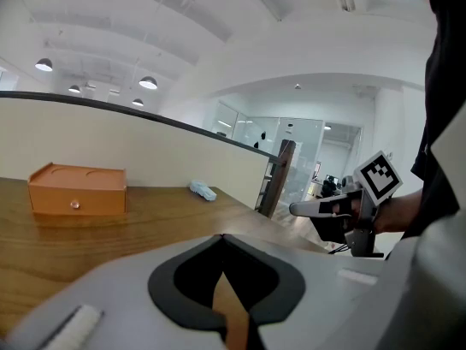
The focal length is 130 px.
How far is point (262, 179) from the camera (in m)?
1.05
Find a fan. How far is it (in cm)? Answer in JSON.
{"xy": [202, 191], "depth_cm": 52.0}
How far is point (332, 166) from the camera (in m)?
3.69
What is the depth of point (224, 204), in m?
0.50
